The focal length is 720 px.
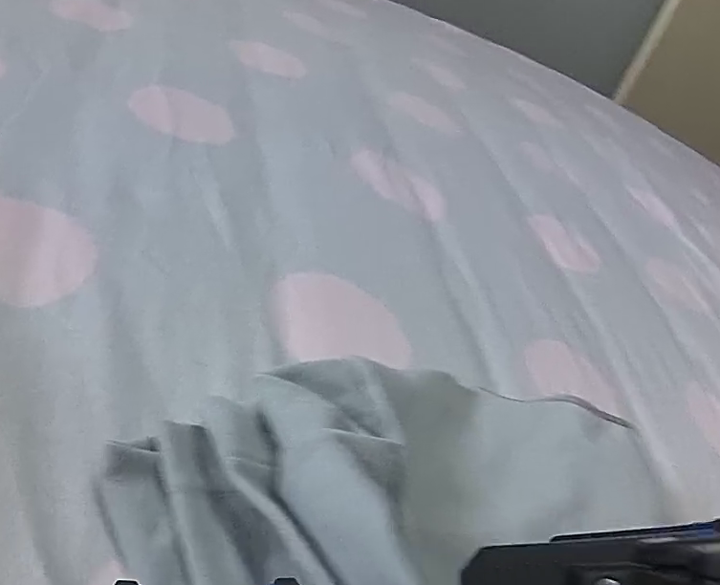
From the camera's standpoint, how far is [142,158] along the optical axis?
374mm

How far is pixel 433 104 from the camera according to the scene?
2.194 feet

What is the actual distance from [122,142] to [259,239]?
101 mm

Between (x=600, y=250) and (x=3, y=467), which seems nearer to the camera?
(x=3, y=467)

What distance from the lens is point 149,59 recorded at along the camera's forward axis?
19.15 inches

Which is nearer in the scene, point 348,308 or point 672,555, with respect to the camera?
point 672,555

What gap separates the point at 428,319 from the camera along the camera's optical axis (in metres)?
0.366

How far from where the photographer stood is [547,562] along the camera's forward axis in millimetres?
161

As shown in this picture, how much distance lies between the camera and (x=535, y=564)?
0.163 m

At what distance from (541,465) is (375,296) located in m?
0.128

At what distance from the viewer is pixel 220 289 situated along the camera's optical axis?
1.030ft

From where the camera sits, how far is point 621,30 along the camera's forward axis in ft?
6.103

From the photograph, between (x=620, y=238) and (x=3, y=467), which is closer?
(x=3, y=467)

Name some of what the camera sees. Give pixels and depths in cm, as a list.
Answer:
- pale blue-grey garment (363, 448): 21.5 cm
- polka-dot bed sheet (17, 173): 32.1 cm

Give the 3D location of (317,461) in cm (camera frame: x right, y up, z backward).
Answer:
(-1.2, -4.8, -20.3)

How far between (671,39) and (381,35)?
55.30 inches

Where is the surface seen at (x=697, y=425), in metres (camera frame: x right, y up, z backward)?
(0.223, -0.075, -0.426)

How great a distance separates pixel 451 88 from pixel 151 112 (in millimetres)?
415
